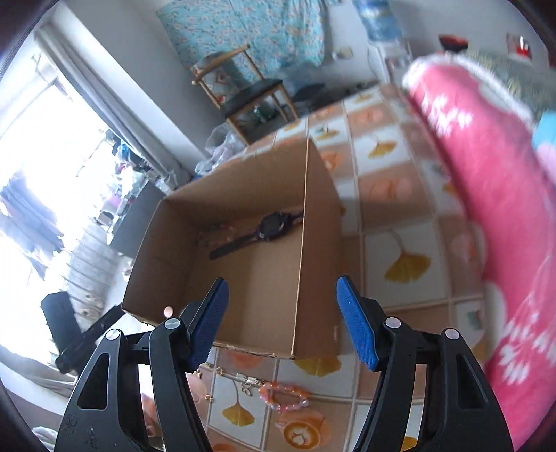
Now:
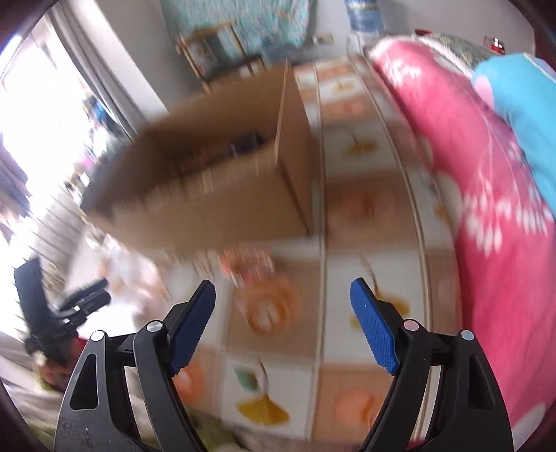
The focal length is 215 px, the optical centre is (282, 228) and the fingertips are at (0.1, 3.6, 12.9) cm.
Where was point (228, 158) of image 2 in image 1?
[256, 241]
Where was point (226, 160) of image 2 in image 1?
[254, 243]
